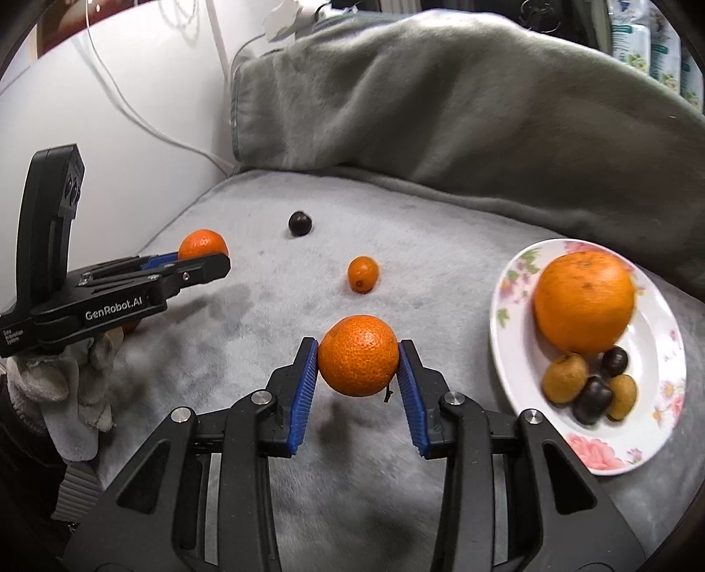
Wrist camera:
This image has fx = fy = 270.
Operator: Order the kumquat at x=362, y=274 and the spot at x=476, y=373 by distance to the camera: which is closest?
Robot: The nearer one is the spot at x=476, y=373.
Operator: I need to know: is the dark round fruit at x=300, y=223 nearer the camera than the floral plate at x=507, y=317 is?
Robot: nope
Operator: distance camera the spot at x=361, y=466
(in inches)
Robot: It's 4.6 in away.
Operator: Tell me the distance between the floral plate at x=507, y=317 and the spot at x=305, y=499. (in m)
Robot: I'd say 0.154 m.
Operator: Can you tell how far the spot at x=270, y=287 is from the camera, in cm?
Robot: Roughly 22.4 cm.
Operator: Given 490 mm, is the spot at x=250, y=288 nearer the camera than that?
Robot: yep
